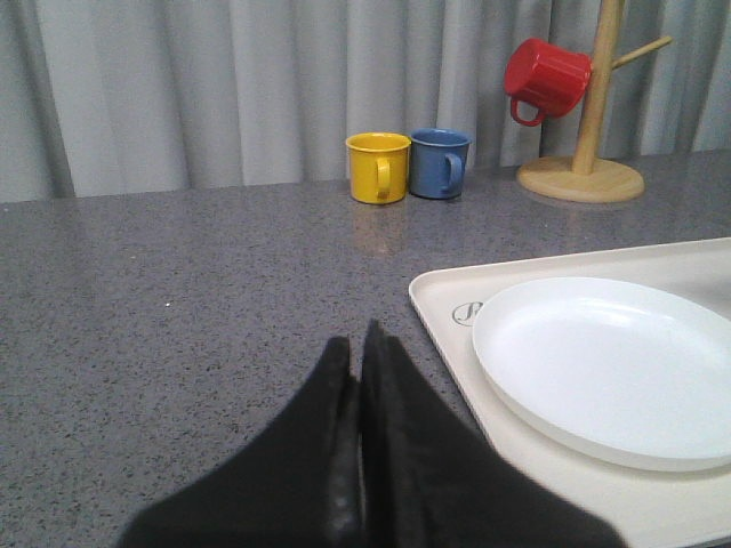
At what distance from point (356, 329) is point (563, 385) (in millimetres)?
151

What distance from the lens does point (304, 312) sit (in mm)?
447

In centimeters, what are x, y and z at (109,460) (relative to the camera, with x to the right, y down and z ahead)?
(-14.2, 11.7, 31.2)

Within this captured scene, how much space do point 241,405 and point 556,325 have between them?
23.5 centimetres

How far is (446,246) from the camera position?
55.8cm

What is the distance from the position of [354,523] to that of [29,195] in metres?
0.736

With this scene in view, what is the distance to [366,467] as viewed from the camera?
99 mm

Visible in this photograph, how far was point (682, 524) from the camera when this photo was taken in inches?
10.68

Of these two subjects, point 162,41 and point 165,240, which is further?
point 162,41

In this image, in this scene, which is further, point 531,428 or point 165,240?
point 165,240

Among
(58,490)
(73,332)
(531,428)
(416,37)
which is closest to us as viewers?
(58,490)

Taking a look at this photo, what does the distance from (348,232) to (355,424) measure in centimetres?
49.7

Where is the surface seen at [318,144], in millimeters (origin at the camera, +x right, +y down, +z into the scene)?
(-64, -137, 735)

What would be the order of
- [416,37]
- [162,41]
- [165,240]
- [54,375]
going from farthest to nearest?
[416,37]
[162,41]
[165,240]
[54,375]

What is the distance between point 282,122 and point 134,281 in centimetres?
29.5

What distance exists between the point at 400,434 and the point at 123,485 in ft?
0.894

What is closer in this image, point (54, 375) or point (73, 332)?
point (54, 375)

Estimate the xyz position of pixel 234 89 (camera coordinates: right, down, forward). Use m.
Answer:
(-0.160, -0.193, 0.682)

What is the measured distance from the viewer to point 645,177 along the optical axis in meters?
0.743

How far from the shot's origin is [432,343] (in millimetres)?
410

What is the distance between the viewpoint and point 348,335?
0.419 meters

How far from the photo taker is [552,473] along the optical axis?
0.983ft

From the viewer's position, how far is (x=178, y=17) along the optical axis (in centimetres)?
64.0
